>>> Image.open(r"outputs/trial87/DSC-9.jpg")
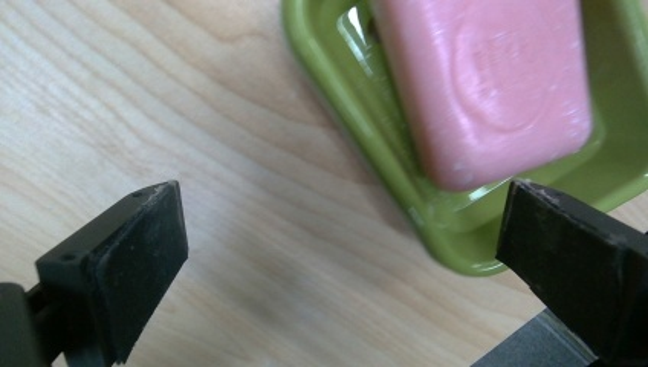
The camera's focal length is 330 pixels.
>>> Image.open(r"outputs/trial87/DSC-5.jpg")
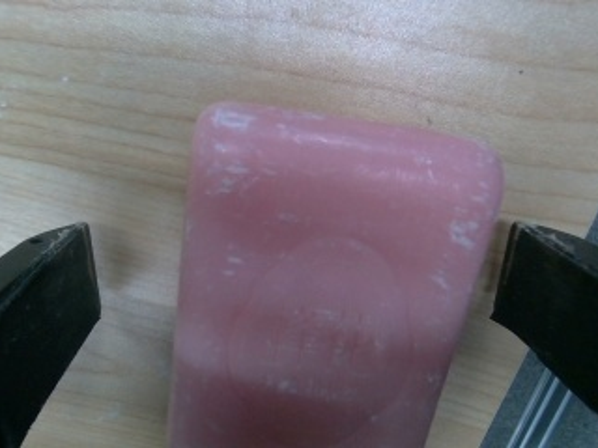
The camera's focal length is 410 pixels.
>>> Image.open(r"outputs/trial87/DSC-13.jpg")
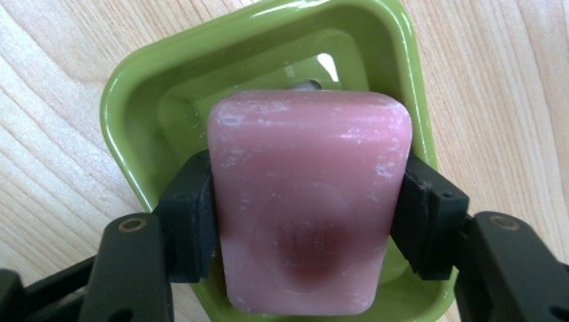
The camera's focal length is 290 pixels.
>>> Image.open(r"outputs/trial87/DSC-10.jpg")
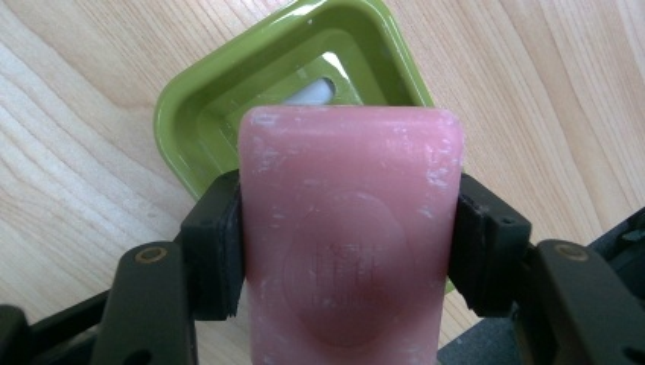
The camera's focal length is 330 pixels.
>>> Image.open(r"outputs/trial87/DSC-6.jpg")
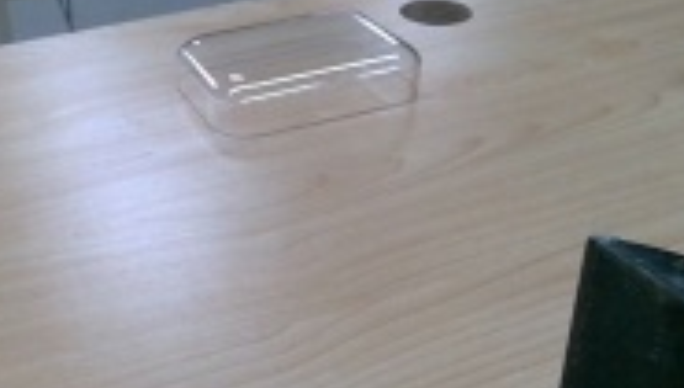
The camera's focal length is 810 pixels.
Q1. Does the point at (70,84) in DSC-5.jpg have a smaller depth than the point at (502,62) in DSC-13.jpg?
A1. yes

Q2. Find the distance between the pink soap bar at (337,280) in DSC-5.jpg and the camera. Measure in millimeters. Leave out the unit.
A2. 67

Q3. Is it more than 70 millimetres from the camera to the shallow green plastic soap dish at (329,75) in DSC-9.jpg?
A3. yes

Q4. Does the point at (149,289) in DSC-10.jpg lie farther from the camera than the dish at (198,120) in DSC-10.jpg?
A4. no

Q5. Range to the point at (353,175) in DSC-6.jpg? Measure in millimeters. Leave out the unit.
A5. 423

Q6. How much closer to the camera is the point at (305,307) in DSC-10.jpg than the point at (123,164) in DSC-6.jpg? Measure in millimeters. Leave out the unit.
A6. 341

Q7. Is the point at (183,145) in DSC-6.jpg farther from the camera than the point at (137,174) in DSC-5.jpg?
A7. yes

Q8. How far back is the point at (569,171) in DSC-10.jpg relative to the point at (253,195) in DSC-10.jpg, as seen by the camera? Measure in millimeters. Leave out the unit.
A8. 91

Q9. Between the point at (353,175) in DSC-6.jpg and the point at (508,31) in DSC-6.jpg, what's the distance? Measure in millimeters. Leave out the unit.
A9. 210

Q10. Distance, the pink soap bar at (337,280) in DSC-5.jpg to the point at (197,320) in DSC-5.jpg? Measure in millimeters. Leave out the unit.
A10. 25

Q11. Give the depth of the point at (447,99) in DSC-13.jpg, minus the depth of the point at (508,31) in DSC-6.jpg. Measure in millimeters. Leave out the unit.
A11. -459

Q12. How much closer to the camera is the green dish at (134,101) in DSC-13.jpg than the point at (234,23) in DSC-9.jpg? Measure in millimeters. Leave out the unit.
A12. 44

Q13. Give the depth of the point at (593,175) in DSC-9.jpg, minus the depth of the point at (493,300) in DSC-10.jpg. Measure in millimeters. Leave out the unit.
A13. 47

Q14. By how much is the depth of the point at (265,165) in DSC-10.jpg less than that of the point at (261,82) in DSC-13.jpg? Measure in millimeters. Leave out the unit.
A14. 34

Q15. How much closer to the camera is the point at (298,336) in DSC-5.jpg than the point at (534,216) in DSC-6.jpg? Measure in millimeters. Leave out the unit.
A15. 328

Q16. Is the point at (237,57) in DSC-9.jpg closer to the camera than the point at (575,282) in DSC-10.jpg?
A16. no

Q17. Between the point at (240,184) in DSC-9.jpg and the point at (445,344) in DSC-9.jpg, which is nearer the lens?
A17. point at (240,184) in DSC-9.jpg

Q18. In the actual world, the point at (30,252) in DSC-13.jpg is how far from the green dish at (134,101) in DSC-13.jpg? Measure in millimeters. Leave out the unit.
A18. 105

